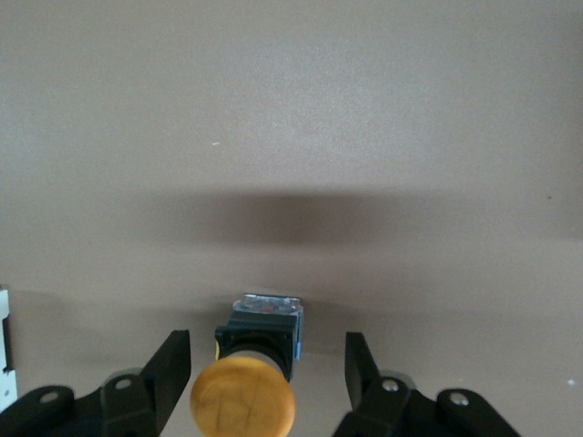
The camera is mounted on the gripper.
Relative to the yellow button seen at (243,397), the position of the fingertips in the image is higher.
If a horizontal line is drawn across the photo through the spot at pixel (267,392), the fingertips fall above it.
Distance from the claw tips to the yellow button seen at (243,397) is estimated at 4.1 cm.
